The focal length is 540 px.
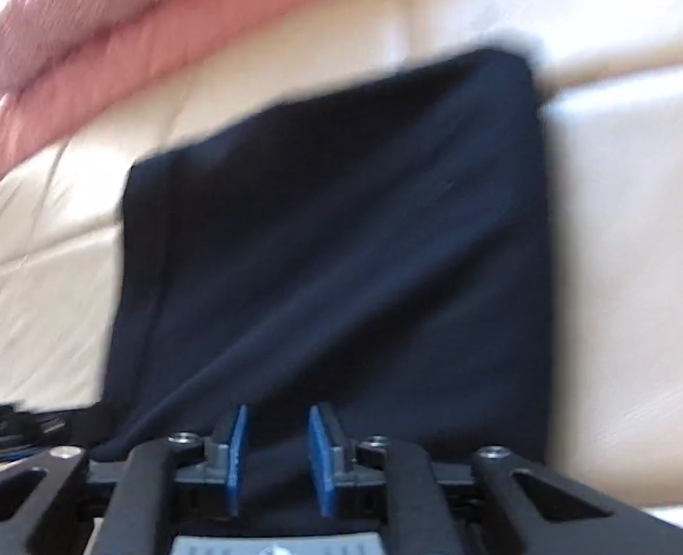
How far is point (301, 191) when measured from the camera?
0.786 ft

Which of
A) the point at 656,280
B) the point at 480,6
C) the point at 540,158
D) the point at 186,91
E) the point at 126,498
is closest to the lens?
the point at 126,498

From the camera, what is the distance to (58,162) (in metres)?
0.49

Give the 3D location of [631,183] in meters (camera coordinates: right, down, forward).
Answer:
(0.110, -0.035, 0.181)

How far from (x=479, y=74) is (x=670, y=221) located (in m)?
0.10

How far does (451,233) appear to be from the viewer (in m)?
0.19

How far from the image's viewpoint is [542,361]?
172mm

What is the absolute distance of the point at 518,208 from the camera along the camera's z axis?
194 millimetres

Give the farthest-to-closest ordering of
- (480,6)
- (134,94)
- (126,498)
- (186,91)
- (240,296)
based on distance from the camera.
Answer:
(134,94)
(186,91)
(480,6)
(240,296)
(126,498)

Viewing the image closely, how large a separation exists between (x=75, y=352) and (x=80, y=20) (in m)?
0.35

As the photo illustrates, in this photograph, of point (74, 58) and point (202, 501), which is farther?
point (74, 58)

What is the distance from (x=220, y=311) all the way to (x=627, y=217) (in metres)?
0.17

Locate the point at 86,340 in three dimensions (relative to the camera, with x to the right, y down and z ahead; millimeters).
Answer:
(-163, 41, 319)

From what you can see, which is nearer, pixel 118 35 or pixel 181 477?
pixel 181 477

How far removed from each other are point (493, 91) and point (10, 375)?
1.271ft

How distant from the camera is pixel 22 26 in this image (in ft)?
1.53

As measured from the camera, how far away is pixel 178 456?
9.0 cm

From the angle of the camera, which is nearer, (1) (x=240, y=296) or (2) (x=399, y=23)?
(1) (x=240, y=296)

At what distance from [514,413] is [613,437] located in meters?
0.03

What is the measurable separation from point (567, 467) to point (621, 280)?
0.07m

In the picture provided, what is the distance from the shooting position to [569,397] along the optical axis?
6.44 inches

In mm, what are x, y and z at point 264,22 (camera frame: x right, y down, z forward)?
(-55, -197, 381)

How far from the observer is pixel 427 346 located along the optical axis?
0.594 ft
